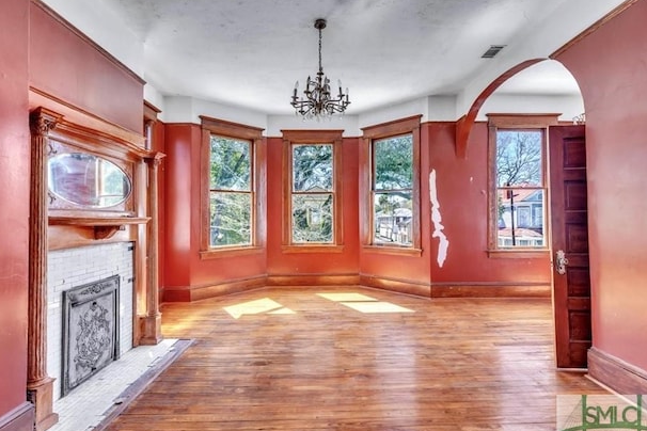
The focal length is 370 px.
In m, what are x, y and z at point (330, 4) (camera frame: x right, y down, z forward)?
(0.06, -1.68, 2.90)

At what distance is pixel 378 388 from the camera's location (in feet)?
8.39

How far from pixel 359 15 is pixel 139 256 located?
2.91 metres

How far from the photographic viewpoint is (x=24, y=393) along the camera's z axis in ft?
6.46

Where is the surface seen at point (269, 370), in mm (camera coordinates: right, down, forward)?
(-421, 1214, 2872)

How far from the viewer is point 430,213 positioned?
209 inches

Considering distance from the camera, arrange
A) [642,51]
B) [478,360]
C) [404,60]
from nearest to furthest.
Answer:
[642,51] < [478,360] < [404,60]

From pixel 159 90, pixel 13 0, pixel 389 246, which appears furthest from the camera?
pixel 389 246

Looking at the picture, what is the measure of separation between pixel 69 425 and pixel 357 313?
3050 millimetres

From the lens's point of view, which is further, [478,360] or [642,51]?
[478,360]

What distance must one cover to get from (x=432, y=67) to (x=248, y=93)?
2446 mm

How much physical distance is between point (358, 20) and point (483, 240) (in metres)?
3.59

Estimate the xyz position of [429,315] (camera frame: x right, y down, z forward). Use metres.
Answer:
(1.28, 1.20, 4.42)

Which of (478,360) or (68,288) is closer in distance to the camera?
(68,288)

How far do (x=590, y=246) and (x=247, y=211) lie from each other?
15.0ft

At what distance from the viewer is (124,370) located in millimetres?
2864

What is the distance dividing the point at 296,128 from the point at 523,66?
3.49 m

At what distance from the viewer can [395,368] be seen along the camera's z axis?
9.53 ft

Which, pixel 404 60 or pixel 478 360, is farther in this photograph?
pixel 404 60

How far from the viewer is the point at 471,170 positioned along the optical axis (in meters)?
5.29

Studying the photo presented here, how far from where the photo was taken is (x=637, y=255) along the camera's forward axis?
2.30m

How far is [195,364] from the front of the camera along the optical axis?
3014 millimetres

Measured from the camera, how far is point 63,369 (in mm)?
2441
